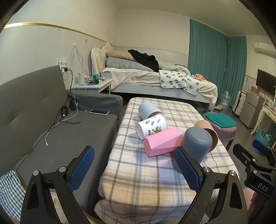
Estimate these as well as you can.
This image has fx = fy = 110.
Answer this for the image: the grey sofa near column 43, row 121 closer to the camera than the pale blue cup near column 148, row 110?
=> nope
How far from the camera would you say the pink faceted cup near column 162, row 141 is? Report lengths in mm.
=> 239 millimetres
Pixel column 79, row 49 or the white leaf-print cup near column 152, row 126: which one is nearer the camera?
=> the white leaf-print cup near column 152, row 126
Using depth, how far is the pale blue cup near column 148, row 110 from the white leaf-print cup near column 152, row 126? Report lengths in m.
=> 0.077 metres
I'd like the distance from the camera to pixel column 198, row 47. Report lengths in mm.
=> 2186 millimetres
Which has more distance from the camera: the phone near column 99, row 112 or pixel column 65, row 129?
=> the phone near column 99, row 112
